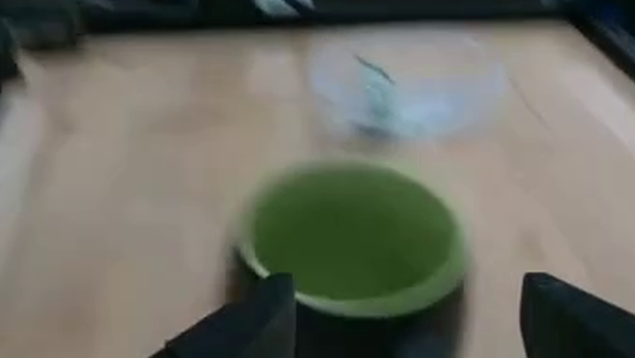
Answer this for the image: the spot at pixel x=393, y=355 closer to the camera than the spot at pixel x=632, y=116? True or false? true
How far away from the viewer does the spot at pixel x=397, y=127 sit, in centimetres? Reply in plain English. Maybe 46.4 centimeters.
What's the camera's distance to the spot at pixel x=192, y=27, in centimetres? Reply in plain English. That's 58.2 centimeters.
Which is farther from the spot the photo was taken from, the spot at pixel x=537, y=258 or the spot at pixel x=501, y=99? Reply in plain English. Farther: the spot at pixel x=501, y=99
From this vantage point, how far off is the spot at pixel x=6, y=271, in centimetres? Reply in plain English. The camera is 34.1 centimeters from the spot at pixel x=6, y=271.
Find the distance between the spot at pixel x=632, y=116 and the spot at pixel x=192, y=27. I need it in centimetres. Reply in plain English. 40.3 centimeters
how far is it the spot at pixel x=6, y=271 to the spot at pixel x=501, y=99
I need it in centimetres. Reply in plain English. Around 38.7 centimeters.
